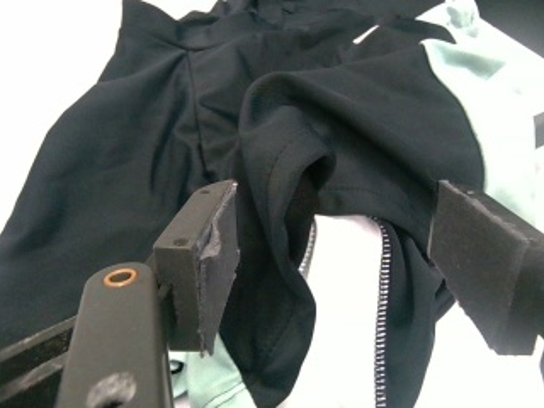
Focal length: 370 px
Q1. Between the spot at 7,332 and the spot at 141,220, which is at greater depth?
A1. The spot at 141,220

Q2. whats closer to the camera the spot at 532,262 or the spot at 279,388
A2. The spot at 532,262

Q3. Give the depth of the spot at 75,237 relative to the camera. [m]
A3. Approximately 0.18 metres

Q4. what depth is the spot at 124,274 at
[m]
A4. Approximately 0.07 metres

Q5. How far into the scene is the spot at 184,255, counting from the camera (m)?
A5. Approximately 0.07 metres

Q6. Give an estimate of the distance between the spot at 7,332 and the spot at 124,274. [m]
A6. Approximately 0.12 metres

